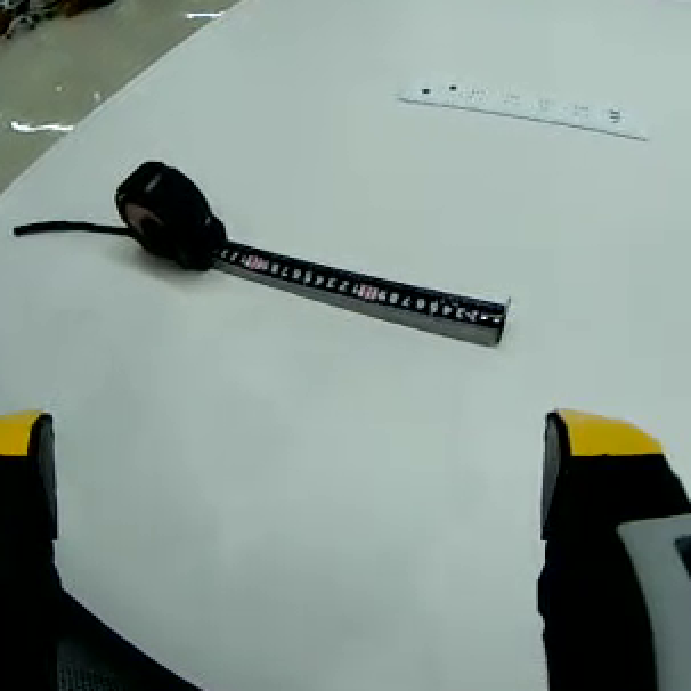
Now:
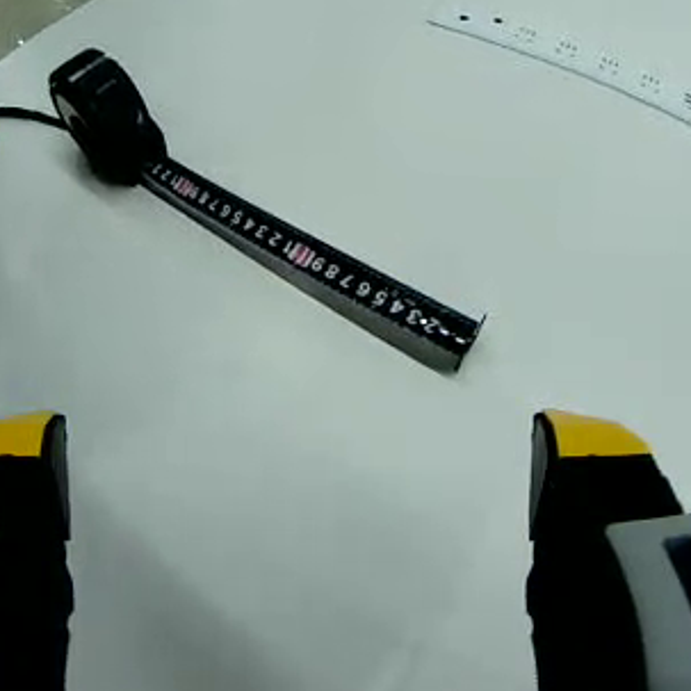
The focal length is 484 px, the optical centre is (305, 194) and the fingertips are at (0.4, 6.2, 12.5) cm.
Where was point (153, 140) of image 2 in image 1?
[216, 230]
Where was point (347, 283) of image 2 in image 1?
[408, 303]
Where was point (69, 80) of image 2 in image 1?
[144, 190]
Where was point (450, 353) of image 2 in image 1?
[493, 330]
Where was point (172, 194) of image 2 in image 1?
[244, 270]
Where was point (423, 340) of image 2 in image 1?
[472, 328]
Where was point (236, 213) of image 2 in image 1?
[306, 273]
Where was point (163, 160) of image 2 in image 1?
[227, 245]
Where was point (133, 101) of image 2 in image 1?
[198, 200]
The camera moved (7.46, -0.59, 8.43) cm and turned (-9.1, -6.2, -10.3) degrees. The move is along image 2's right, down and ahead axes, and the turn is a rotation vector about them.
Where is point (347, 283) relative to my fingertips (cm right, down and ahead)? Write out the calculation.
Match in image 1: (408, 303)
Lens distortion: small
Corrected for the turn = (408, 303) rotated by (9.1, 6.2, 10.3) degrees = (446, 248)
Parallax in x = 446 - 347 = 99 px
Pixels from centre = 446 - 305 = 141 px
Depth = (focal length × move right - pixels from centre × move ahead) / parallax = (484 × 7.46 - 141 × 8.43) / 99 = (3610.64 - 1188.63) / 99 = 2422.01 / 99 = 24.5 cm
Right of the camera = (x - centre x) × depth / focal length = (347 - 305) × 24.5 / 484 = 2.1 cm
Down from the camera = (y - centre y) × depth / focal length = (283 - 194) × 24.5 / 484 = 4.5 cm
From the fingertips = (right, down, depth) - fingertips = (2.1, 4.5, 24.5) - (0.4, 6.2, 12.5) = (1.7, -1.7, 12.0) cm
Would the fingertips close on that exact spot? no
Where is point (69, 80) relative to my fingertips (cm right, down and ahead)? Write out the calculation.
Match in image 1: (144, 190)
Lens distortion: too large to triangulate
Estimated depth ≈ 28.7 cm
Right of the camera ≈ -15.6 cm
Down from the camera ≈ -7.5 cm
From the fingertips = (right, down, depth) - fingertips = (-15.6, -7.5, 28.7) - (0.4, 6.2, 12.5) = (-16.0, -13.7, 16.2) cm
Would the fingertips close on that exact spot? no
